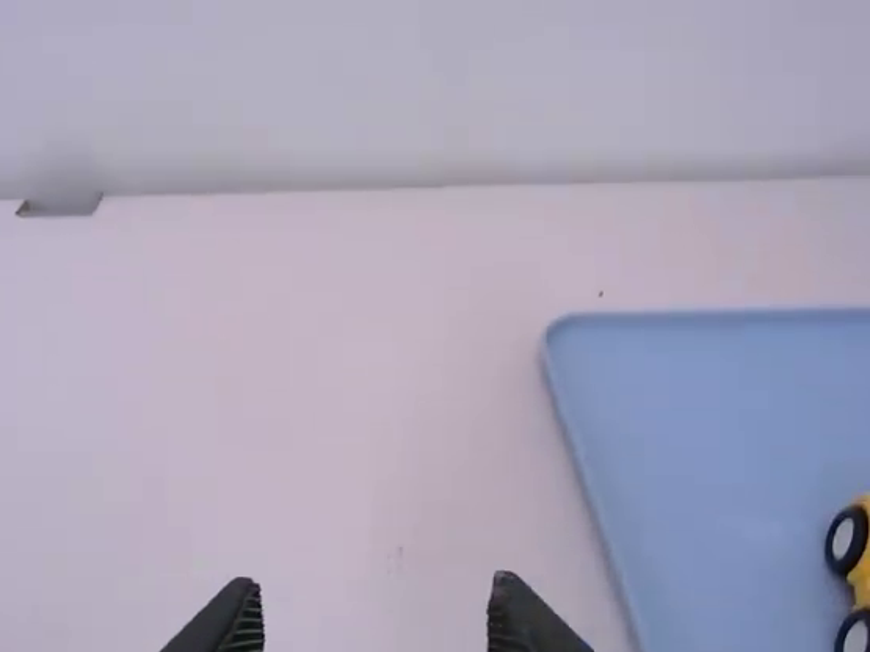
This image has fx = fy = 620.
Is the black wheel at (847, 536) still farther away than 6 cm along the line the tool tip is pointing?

yes

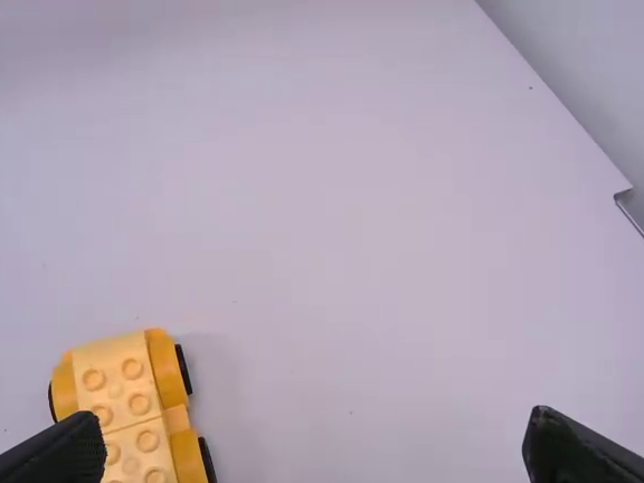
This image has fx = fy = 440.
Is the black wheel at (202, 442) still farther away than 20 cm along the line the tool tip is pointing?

no

